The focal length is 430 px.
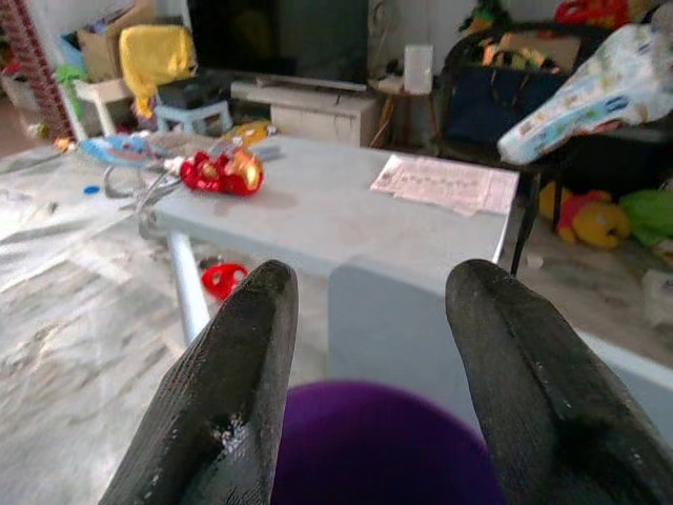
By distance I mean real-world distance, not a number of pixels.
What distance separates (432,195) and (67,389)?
40.60 inches

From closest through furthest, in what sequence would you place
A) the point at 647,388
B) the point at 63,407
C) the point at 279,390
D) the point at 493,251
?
the point at 279,390
the point at 647,388
the point at 493,251
the point at 63,407

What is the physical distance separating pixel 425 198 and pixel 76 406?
3.218 ft

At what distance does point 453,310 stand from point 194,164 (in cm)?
94.4

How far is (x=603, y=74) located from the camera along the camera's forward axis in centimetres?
105.5

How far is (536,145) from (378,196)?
538mm

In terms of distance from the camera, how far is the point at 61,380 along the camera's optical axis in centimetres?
111.1

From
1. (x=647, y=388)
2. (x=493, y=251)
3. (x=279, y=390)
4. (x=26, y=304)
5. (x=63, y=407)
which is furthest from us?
(x=26, y=304)

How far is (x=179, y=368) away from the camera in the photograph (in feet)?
0.206

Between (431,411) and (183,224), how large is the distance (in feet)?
2.298

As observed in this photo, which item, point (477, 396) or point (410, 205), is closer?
point (477, 396)

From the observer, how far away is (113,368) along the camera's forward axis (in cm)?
113.7

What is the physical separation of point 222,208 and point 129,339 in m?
0.572

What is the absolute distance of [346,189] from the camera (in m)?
0.970

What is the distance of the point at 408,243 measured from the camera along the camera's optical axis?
81.2cm

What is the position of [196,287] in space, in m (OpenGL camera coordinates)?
(-0.346, -0.094, -1.052)

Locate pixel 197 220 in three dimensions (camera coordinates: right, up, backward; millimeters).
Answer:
(-289, 61, -883)

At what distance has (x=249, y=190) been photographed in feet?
3.040

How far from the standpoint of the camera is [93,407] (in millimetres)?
1042

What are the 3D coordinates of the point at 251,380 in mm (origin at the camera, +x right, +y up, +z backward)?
(-12, -18, -58)

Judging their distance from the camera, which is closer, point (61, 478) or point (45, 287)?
point (61, 478)

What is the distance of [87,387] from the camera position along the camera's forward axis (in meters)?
1.091
